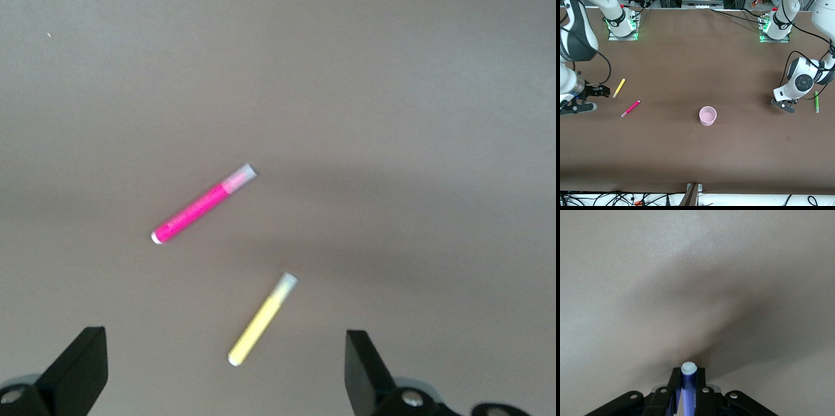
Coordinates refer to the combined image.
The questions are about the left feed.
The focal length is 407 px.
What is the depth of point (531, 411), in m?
0.530
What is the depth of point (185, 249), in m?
0.456
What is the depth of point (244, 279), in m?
0.468
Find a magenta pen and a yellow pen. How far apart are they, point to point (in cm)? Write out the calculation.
Magenta pen: pixel (203, 205), depth ≈ 43.6 cm
Yellow pen: pixel (261, 317), depth ≈ 47.8 cm
Offset across the image ≈ 14.8 cm
Depth offset = 47.8 − 43.6 = 4.2 cm
Total distance = √(offset across the image² + depth offset²) = √(14.8² + 4.2²) = 15.4 cm
